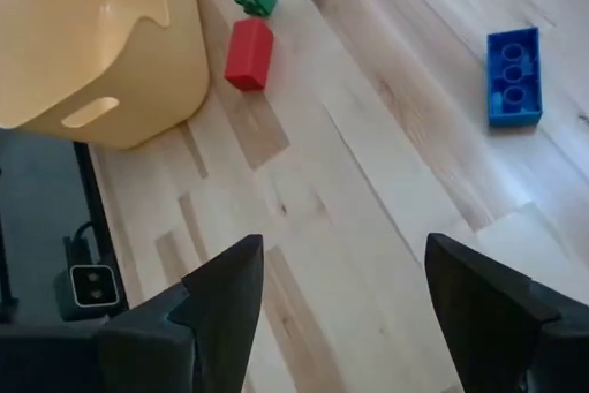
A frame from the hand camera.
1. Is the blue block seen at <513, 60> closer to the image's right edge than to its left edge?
Yes.
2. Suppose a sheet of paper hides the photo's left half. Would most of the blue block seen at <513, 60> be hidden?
No.
